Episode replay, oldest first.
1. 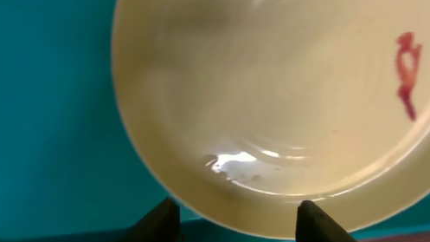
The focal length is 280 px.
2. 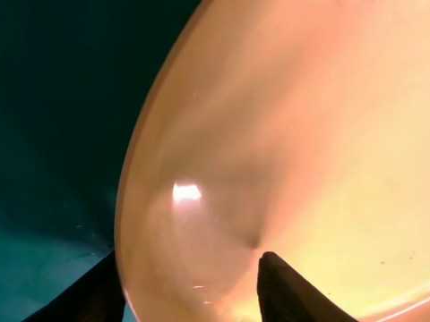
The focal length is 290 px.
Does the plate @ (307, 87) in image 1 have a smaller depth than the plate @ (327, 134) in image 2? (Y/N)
N
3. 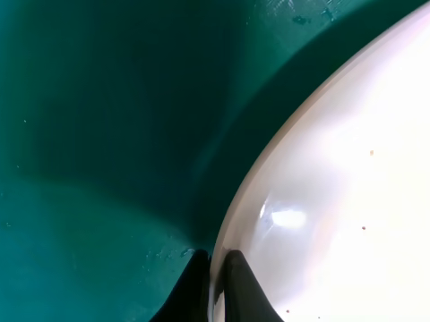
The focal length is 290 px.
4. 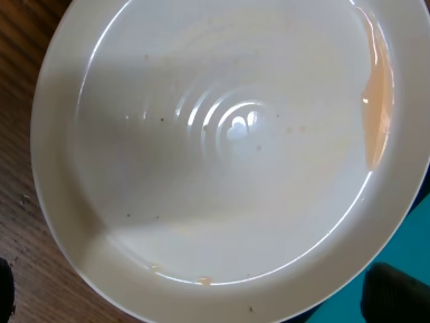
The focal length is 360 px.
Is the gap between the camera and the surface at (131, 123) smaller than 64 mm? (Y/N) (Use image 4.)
N
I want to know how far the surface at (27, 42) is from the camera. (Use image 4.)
140 mm
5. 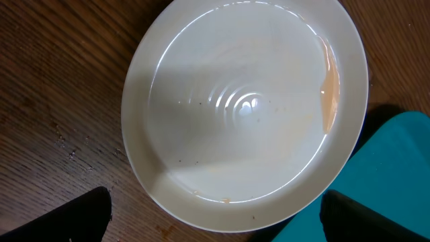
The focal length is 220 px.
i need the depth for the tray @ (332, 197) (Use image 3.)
96 mm
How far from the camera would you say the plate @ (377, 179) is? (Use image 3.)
95 mm
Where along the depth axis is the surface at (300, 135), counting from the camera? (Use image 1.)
152 mm
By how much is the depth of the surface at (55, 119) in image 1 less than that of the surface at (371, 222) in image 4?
51 mm
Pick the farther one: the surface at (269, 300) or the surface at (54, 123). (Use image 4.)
The surface at (269, 300)
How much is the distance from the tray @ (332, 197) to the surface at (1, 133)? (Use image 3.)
103 mm
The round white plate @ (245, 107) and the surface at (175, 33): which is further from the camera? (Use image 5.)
The round white plate @ (245, 107)
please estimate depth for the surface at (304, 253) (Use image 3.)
103 mm
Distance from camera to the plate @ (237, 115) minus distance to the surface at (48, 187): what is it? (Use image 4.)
36 mm
